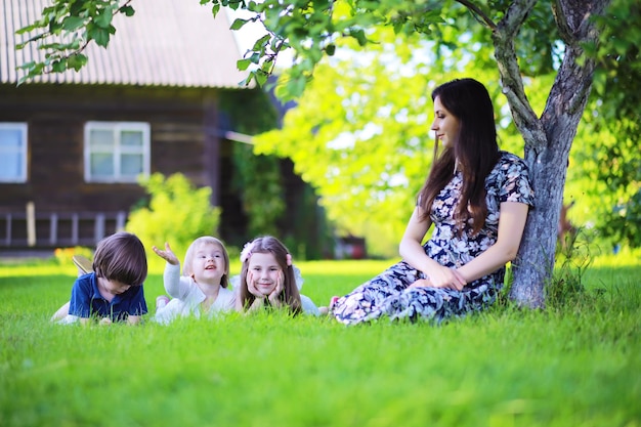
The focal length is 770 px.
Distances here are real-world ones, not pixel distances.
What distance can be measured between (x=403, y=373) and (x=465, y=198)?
5.92 ft

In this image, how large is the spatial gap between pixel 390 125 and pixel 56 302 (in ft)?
35.9

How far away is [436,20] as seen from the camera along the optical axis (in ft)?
16.2

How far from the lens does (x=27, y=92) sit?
622 inches

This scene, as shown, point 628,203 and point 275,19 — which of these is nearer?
point 275,19

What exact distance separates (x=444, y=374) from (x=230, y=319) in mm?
1744

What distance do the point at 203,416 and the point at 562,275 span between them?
3002 millimetres

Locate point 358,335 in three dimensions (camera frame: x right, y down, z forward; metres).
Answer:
(0.18, 0.57, 3.61)

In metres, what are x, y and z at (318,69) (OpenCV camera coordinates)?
(-0.03, -2.96, 15.90)

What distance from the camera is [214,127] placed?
647 inches

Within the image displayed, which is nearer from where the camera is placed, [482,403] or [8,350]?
[482,403]

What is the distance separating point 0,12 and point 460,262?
14883mm

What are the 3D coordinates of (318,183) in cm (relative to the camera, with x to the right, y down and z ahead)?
(-4, -68, 1767)

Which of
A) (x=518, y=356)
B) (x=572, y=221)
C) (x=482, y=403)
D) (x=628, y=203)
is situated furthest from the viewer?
(x=572, y=221)

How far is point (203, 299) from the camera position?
5117mm

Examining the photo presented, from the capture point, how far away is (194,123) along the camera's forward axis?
16.1 m

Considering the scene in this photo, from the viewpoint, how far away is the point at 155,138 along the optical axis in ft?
52.6

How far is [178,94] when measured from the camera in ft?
52.7

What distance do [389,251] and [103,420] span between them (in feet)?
118

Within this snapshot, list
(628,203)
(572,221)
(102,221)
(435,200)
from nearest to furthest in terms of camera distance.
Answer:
1. (435,200)
2. (628,203)
3. (572,221)
4. (102,221)

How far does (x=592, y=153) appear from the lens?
8758 mm

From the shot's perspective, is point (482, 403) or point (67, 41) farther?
point (67, 41)

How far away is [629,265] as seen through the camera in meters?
8.55
